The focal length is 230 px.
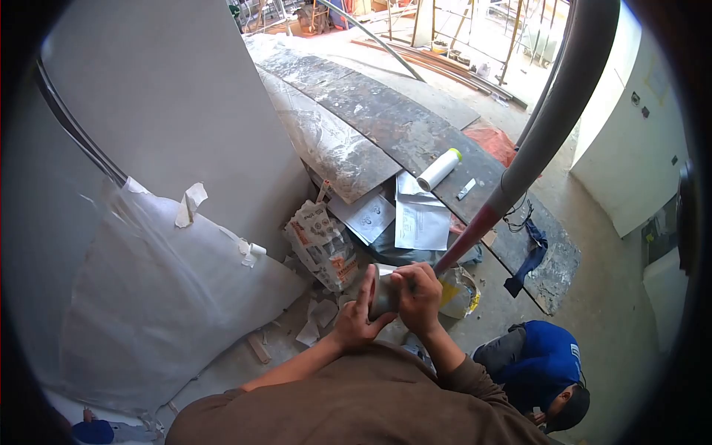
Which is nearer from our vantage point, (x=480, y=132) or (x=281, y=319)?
(x=480, y=132)

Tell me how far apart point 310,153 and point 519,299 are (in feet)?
5.359

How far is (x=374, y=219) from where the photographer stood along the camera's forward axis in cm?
106.3

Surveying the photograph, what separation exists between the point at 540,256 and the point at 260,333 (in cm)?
160.1

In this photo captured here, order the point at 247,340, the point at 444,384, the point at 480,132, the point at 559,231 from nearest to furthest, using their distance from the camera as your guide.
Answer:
the point at 444,384 → the point at 559,231 → the point at 480,132 → the point at 247,340

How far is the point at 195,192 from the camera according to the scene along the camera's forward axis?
64.9 centimetres

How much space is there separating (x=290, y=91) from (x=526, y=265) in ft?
5.277

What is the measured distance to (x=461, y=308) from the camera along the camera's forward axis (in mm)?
1008

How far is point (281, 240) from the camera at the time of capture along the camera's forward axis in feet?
4.107

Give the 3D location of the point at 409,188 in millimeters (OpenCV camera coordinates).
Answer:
(292, -140, 1029)

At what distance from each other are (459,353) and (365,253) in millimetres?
914

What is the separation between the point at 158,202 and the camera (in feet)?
1.718

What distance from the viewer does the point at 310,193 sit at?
3.889 ft

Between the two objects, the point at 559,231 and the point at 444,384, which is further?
the point at 559,231

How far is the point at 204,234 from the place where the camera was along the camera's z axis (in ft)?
2.311

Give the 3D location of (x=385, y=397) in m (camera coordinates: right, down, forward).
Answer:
(0.049, 0.228, 0.221)

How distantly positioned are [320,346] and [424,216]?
0.817m

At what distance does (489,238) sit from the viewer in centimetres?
57.2

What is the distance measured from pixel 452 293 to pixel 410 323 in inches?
34.48

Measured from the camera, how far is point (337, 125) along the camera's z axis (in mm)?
1208

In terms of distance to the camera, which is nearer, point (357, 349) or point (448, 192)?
point (357, 349)

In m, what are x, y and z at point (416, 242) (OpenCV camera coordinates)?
(0.315, 0.108, 1.004)

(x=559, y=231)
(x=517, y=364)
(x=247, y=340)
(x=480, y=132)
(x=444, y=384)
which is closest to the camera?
(x=444, y=384)
